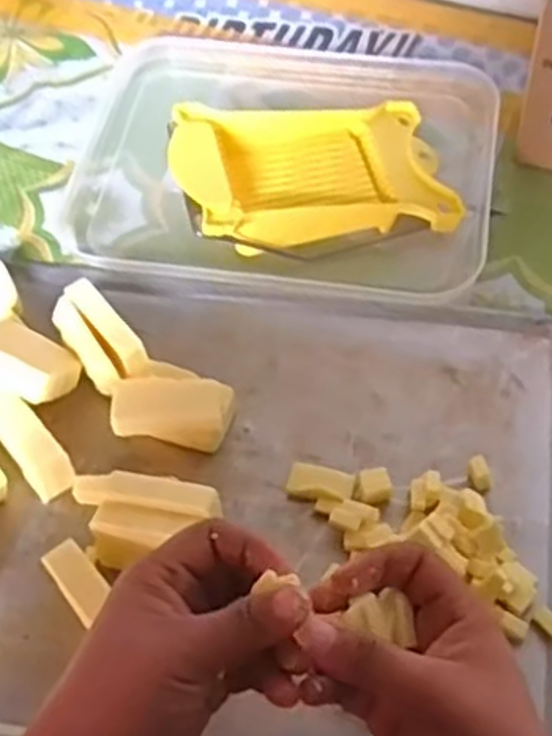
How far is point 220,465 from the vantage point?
0.568 meters

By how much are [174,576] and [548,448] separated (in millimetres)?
281

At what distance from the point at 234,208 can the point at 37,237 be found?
0.163m

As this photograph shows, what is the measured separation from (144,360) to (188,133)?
0.176 metres

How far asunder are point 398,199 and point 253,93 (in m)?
0.184

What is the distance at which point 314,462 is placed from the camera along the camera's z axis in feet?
1.848

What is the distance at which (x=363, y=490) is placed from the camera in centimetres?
53.8

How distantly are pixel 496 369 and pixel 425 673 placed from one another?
295mm

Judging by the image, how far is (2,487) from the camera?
54.5cm

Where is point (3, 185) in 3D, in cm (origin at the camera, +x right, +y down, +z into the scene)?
(-20.8, -13.9, 71.2)

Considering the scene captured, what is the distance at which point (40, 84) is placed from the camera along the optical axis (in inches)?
30.59

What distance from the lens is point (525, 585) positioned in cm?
49.3

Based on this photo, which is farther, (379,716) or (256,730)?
(256,730)

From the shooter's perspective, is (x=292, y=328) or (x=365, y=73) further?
(x=365, y=73)

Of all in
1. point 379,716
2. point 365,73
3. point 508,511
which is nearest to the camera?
point 379,716

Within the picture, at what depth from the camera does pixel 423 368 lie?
1.956 feet

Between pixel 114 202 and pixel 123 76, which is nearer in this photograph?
pixel 114 202

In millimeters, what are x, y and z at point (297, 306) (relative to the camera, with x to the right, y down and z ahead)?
(15, -42, 628)

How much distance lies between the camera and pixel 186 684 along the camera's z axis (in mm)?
349

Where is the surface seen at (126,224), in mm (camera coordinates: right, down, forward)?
(-110, -106, 684)

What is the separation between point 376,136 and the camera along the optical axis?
69.4 centimetres

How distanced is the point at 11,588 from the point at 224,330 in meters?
0.216

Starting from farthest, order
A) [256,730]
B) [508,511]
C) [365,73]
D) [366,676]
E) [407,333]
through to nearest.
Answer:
[365,73], [407,333], [508,511], [256,730], [366,676]
